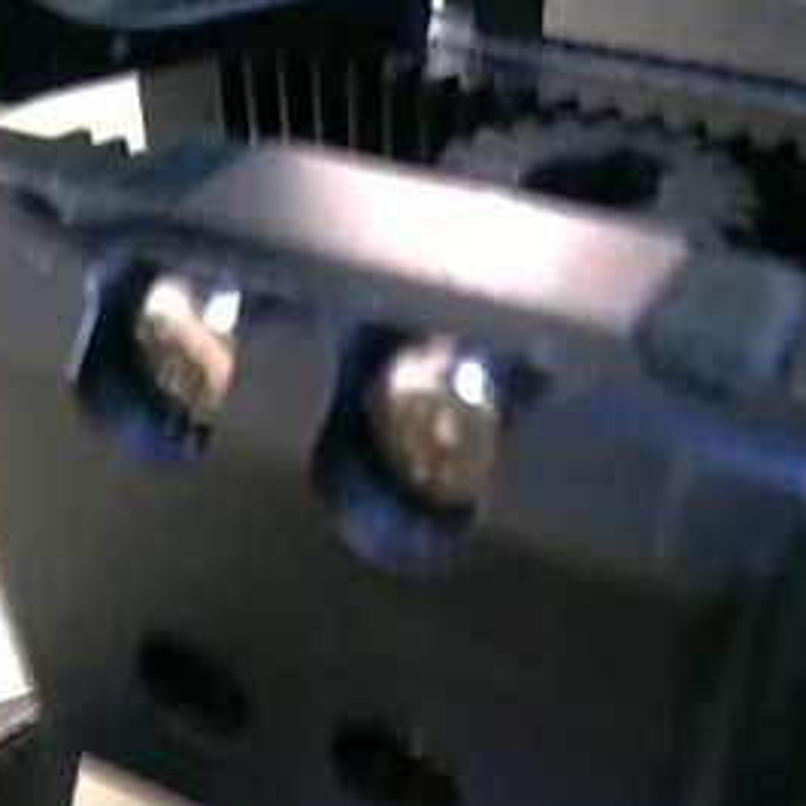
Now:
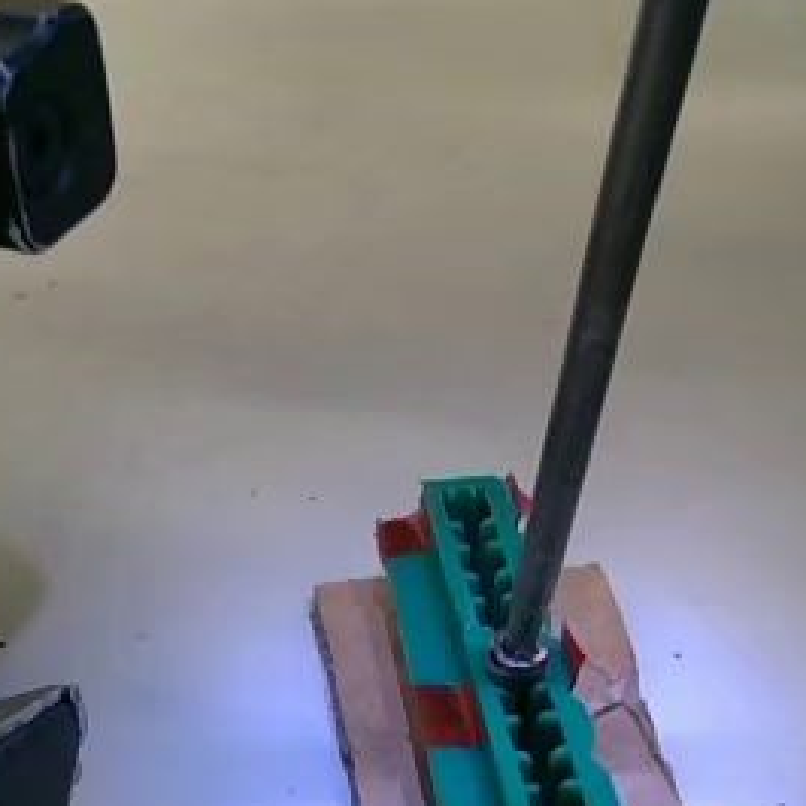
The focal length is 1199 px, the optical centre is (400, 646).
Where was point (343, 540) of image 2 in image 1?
out of view
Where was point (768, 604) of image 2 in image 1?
out of view
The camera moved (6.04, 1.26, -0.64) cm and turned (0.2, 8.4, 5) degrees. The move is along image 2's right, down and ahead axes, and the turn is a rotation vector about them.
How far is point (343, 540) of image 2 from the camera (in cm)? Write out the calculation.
Match in image 1: out of view, so can't triangulate
Estimated depth ≈ 12.6 cm
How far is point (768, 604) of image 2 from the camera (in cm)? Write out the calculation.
Match in image 1: out of view, so can't triangulate
Estimated depth ≈ 12.3 cm
